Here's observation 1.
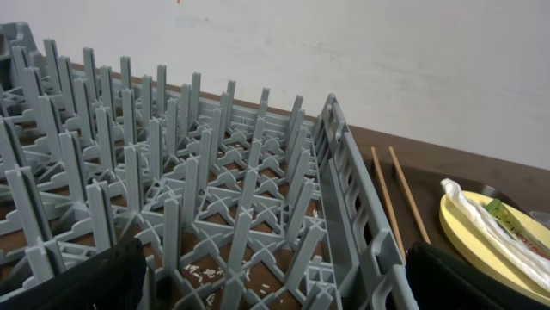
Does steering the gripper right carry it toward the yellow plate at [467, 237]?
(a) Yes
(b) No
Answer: a
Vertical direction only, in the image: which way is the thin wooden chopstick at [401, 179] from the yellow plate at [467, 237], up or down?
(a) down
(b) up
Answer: b
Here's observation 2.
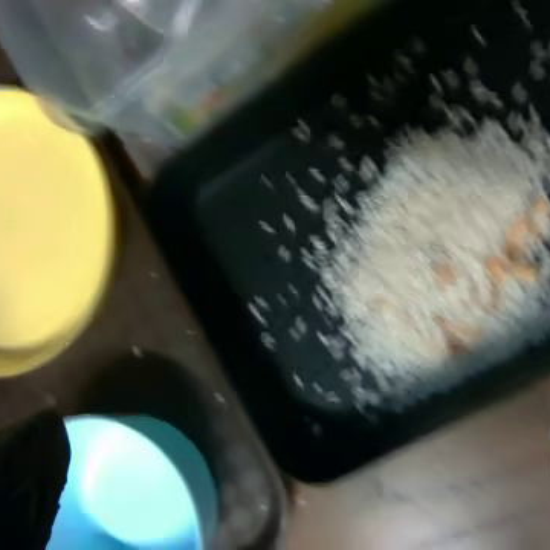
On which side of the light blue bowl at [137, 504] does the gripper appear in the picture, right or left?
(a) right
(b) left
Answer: a
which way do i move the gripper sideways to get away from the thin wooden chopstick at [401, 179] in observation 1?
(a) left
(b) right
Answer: a
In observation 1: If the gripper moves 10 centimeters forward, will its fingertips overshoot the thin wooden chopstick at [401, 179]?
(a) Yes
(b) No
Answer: b
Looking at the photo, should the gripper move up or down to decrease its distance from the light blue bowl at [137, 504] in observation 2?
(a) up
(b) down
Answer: b
